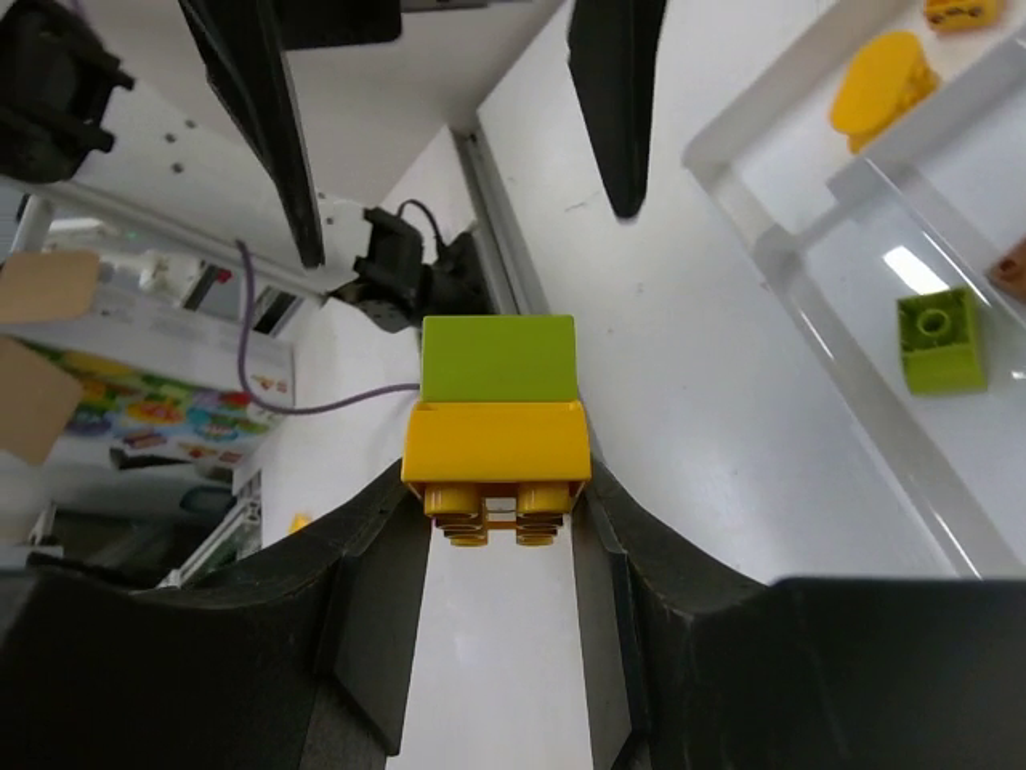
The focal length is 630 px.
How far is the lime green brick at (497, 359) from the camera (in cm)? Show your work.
Real size ~ 3.1 cm
Edges: (422, 359), (574, 359)
Apparent size = 574 - 422 = 152 px
Distance from the camera = focal length * real size / apparent size = 630 * 3.1 / 152 = 12.8 cm
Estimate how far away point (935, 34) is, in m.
0.368
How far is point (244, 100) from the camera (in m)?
0.147
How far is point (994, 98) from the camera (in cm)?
32.9
